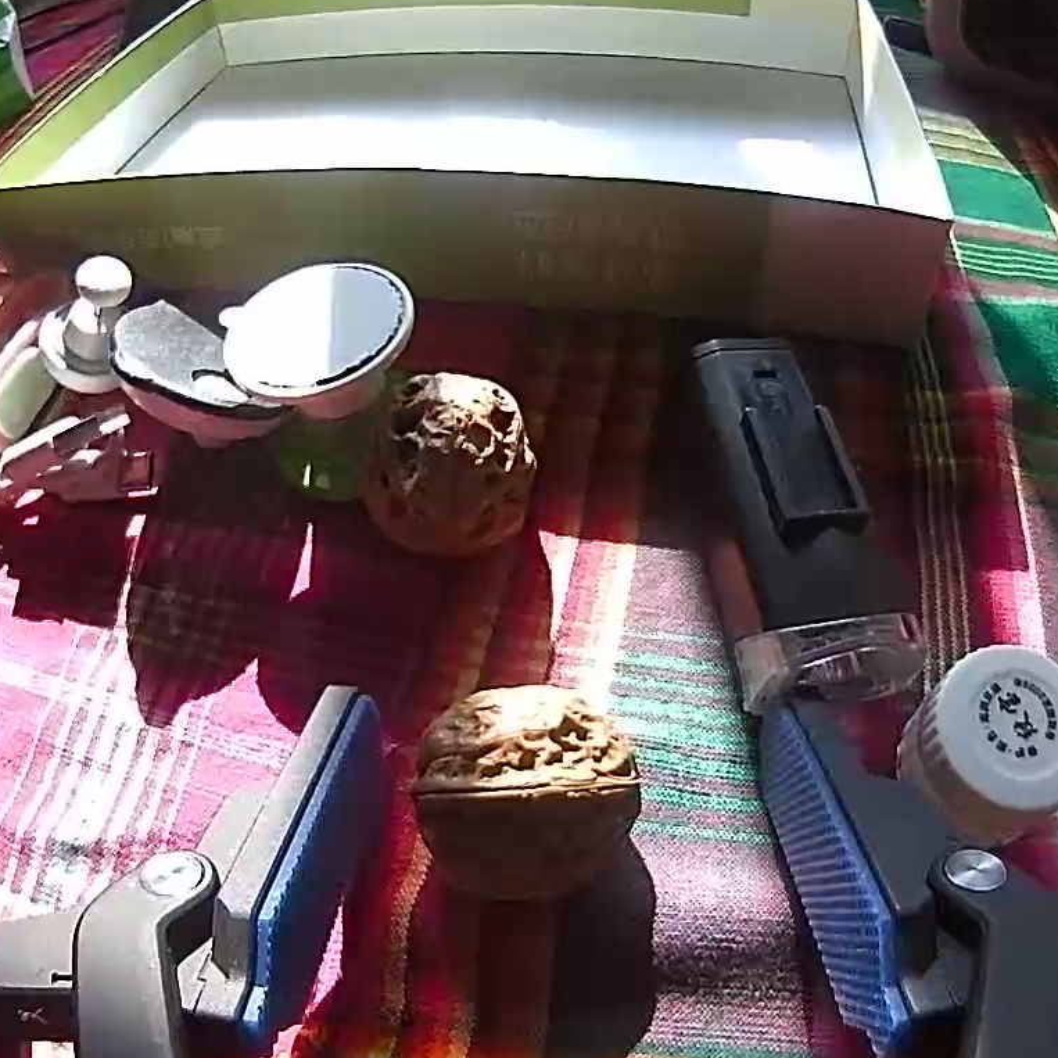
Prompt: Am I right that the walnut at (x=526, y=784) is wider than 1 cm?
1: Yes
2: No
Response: 1

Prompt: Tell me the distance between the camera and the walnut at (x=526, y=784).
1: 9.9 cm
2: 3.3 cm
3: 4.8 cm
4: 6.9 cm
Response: 1

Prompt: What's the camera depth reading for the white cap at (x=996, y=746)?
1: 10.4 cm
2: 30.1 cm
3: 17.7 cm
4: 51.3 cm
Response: 1

